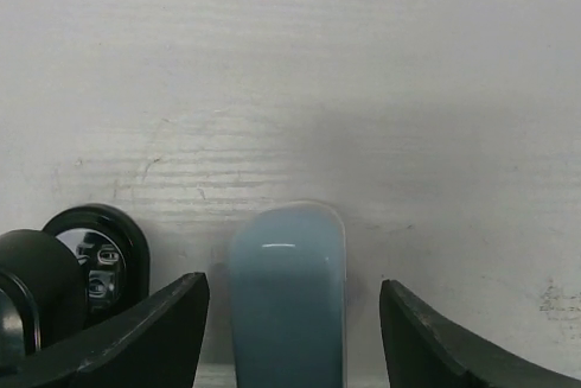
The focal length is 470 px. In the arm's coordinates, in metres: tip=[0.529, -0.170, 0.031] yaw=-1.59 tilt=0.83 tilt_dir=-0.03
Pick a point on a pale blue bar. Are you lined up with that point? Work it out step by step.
Pale blue bar: pixel (286, 350)
Where the gripper would land if lowered vertically: (291, 289)
Gap right in the image ≈ 0.000 m
Gap up in the image ≈ -0.010 m
Image right, in the arm's axes = (cos(yaw), sin(yaw)) = (cos(-1.59), sin(-1.59)) = (-0.019, -1.000)
Image up, in the arm's axes = (-sin(yaw), cos(yaw)) = (1.000, -0.019)
Move = gap right × image right + gap up × image up = 0.000 × (-0.019, -1.000) + (-0.010) × (1.000, -0.019) = (-0.010, 0.000) m
New position = tip + move = (0.529, -0.170) + (-0.010, 0.000) = (0.519, -0.170) m
Length of the move = √((-0.010)² + 0.000²) = 0.010 m
Lined up (within 0.02 m)? 0.010 < 0.02, so yes
